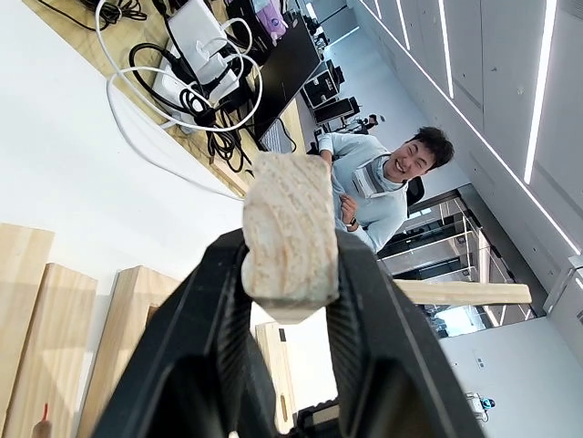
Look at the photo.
**Question:** What's the straight distance from the spot at pixel (23, 291) over to the leg at (287, 233)? A rough figure will do. Spell it out.
**Answer:** eight inches

**Question:** How much is the distance from the spot at pixel (80, 111) to the spot at pixel (137, 255)? A rough figure will do. Spell it out.
**Answer:** six inches

**Question:** between the leg at (287, 233) and the spot at pixel (80, 111) which is further from camera
**Answer:** the spot at pixel (80, 111)

**Question:** For this image, determine the depth of the spot at pixel (23, 291). A rough figure will do. Spell it out.
**Answer:** seven inches

**Question:** Along the viewing direction, how far away is the spot at pixel (46, 410)? A rough figure will do. Spell it out.
**Answer:** six inches

**Question:** Seen from the camera, which is farther off, the spot at pixel (120, 351) or the spot at pixel (137, 255)?
**Answer:** the spot at pixel (137, 255)

